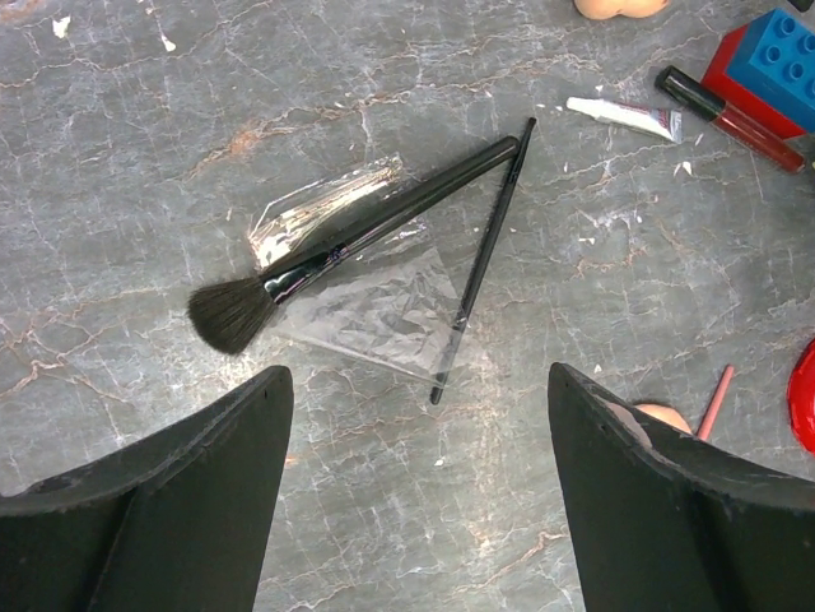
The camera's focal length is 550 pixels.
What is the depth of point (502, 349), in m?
0.311
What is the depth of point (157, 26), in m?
0.264
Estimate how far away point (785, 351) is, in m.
0.343
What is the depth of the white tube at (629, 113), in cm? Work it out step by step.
Physical size ≈ 6.7 cm
Edge pixels: (571, 96), (680, 128)
Size in the image = √((680 - 571)² + (128 - 96)²) = 114 px
Distance = focal length × physical size / size in the image = 550 × 6.7 / 114 = 32.3 cm
